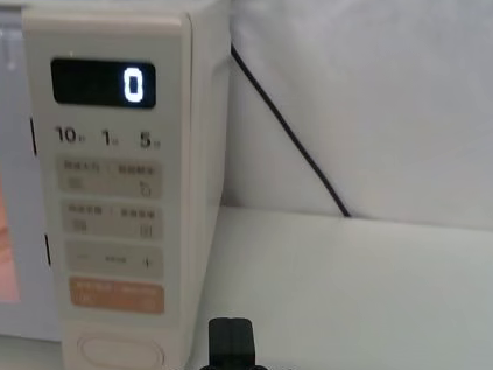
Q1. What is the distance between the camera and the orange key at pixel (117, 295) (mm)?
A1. approximately 279 mm

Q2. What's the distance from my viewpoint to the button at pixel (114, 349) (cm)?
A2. approximately 29.7 cm

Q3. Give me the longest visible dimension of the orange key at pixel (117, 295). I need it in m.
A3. approximately 0.058 m

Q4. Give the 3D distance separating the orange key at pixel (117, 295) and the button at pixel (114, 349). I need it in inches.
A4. approximately 1.7 in

